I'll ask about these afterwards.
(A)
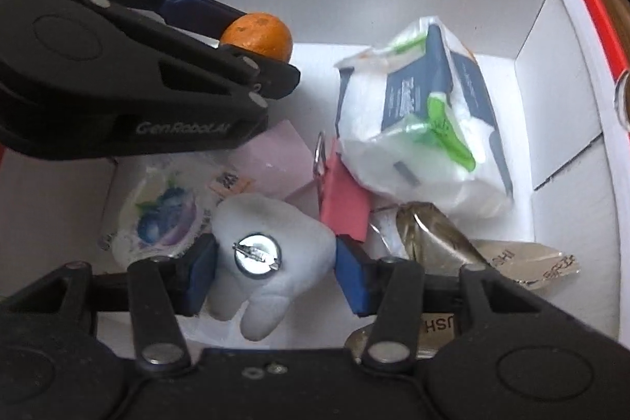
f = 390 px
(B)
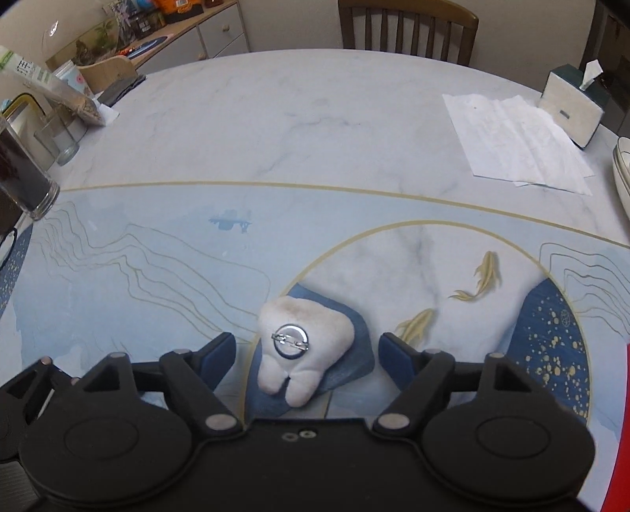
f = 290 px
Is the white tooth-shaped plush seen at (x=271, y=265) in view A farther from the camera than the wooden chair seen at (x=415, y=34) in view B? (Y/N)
N
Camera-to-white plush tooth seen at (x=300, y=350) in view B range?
~14.3 centimeters
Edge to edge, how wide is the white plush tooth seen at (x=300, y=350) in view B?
~4.3 centimeters
